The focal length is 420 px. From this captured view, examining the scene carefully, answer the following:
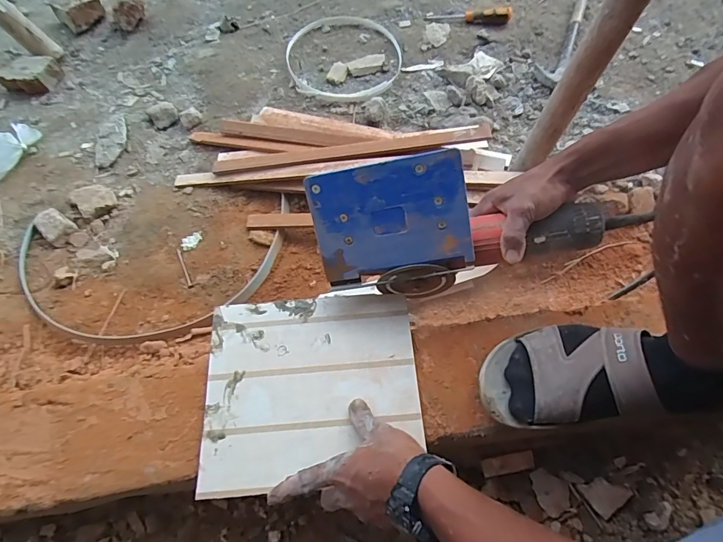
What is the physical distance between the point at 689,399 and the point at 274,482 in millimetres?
438

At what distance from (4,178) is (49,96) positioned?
0.214m

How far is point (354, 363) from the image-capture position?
19.80 inches

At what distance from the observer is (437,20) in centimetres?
98.4

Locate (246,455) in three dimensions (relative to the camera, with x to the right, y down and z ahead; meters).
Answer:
(-0.127, 0.204, 0.460)

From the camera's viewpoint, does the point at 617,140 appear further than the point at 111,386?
No

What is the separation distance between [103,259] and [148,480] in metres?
0.421

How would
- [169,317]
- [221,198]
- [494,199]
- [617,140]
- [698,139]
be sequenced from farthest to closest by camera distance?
1. [221,198]
2. [169,317]
3. [494,199]
4. [617,140]
5. [698,139]

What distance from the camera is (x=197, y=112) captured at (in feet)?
2.846

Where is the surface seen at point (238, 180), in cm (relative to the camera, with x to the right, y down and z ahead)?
(-22.4, -16.6, 75.9)

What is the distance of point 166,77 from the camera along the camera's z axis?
3.041ft

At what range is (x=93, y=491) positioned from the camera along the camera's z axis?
463mm

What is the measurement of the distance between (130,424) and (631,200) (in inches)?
31.93

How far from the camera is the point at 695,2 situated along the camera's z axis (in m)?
1.001

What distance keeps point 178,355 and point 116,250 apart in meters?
0.243

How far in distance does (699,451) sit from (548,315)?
0.270m

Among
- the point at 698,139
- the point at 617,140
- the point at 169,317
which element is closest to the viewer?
the point at 698,139

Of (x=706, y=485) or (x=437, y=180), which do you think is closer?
(x=437, y=180)

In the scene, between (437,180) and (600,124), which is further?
(600,124)

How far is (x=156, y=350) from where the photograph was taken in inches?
25.49

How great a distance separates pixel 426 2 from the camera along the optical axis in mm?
1007

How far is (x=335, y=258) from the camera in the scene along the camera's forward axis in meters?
0.504

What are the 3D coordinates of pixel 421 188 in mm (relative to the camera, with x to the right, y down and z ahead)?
(67, -92, 462)
